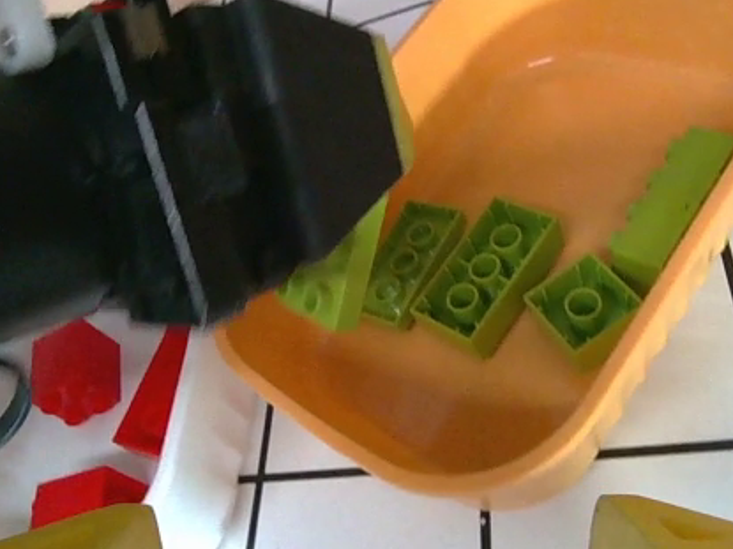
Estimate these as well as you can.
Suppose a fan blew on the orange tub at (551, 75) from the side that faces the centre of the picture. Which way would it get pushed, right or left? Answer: Right
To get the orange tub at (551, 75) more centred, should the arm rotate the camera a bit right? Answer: Yes
